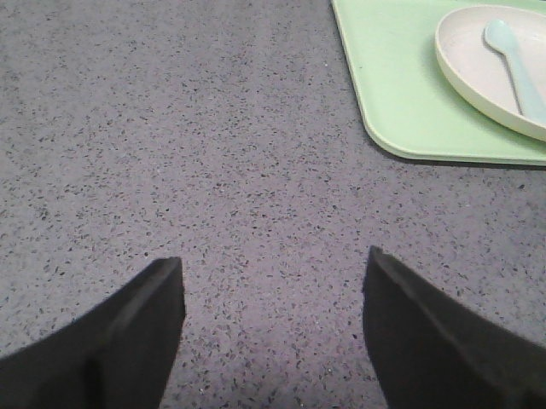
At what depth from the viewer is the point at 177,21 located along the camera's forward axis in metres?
0.39

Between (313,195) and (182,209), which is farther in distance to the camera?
(313,195)

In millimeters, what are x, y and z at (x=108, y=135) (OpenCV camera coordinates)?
(-114, -34, 291)

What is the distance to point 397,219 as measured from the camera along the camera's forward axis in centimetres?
27.8

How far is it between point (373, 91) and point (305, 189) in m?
0.13

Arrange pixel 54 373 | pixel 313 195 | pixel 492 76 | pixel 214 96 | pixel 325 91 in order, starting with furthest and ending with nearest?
1. pixel 492 76
2. pixel 325 91
3. pixel 214 96
4. pixel 313 195
5. pixel 54 373

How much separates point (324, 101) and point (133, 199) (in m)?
0.17

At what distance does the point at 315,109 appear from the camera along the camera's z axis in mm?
338

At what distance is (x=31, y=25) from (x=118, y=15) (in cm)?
7.3

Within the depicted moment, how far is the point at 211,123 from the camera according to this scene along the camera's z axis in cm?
31.2

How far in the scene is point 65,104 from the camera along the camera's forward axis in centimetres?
30.6

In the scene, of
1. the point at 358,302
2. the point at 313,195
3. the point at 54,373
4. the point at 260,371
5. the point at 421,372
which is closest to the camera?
the point at 54,373

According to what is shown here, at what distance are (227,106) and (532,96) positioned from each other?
268 millimetres

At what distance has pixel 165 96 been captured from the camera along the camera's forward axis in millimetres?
324

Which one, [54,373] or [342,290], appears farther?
[342,290]

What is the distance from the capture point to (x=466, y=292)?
0.25 m

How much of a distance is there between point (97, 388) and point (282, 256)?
181 millimetres

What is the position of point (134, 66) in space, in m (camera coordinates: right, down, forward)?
(-0.114, -0.097, 0.343)

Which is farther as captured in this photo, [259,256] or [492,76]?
[492,76]

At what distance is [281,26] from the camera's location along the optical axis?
1.350 feet

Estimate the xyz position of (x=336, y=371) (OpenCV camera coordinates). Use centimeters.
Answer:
(3.1, 9.3, 21.0)

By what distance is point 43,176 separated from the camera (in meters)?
0.26

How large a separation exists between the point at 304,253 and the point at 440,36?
0.878ft
